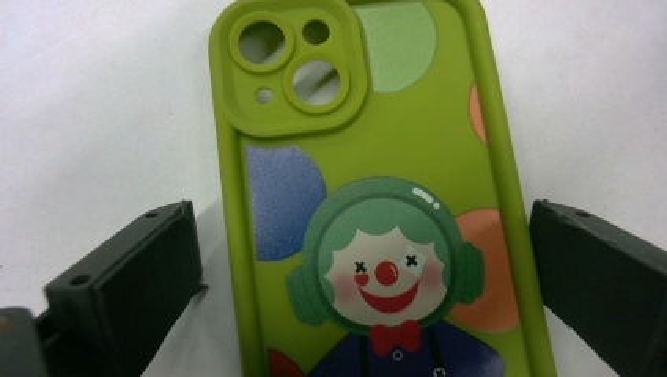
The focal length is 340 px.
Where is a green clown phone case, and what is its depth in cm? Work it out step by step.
Location: (386, 278)
Endpoints: (225, 204), (516, 176)
Span in pixels = sqrt((516 - 225)^2 + (204 - 176)^2) = 292 px
Physical span ≈ 7.7 cm
Distance from the camera = focal length * physical span / span in pixels = 340 * 7.7 / 292 = 9.0 cm
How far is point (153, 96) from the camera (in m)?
0.105
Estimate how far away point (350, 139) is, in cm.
9.2
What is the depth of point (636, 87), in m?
0.106
